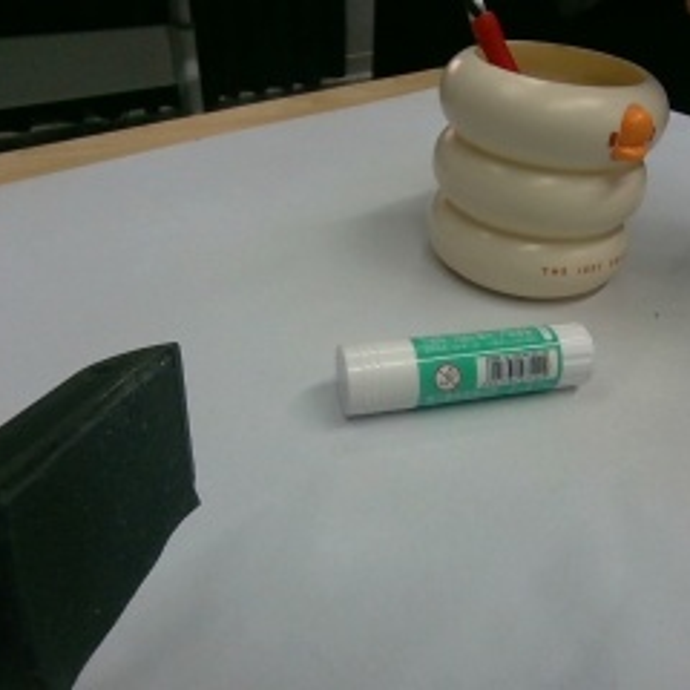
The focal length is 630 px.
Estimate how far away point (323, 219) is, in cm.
34.8
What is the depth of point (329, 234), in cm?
33.4
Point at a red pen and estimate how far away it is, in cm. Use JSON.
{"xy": [490, 35], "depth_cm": 27.7}
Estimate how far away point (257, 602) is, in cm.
16.7
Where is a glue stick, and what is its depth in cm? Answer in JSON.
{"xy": [455, 366], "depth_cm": 22.2}
